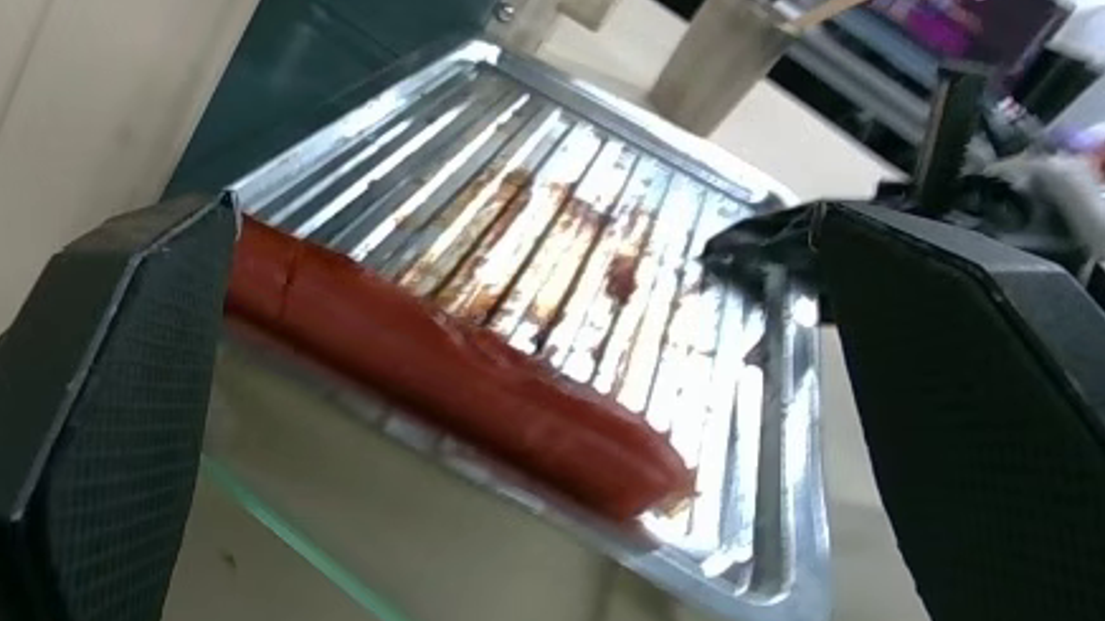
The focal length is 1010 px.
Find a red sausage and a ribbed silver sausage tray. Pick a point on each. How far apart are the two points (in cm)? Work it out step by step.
Red sausage: pixel (437, 366), depth ≈ 17.0 cm
Ribbed silver sausage tray: pixel (533, 201), depth ≈ 33.1 cm
Gap in the image plane ≈ 3.6 cm
Depth gap = 33.1 − 17.0 = 16.1 cm
Total distance = √(gap in the image plane² + depth gap²) = √(3.6² + 16.1²) = 16.5 cm
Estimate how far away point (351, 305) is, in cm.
17.3
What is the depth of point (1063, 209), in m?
0.280
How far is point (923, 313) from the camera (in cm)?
8.2
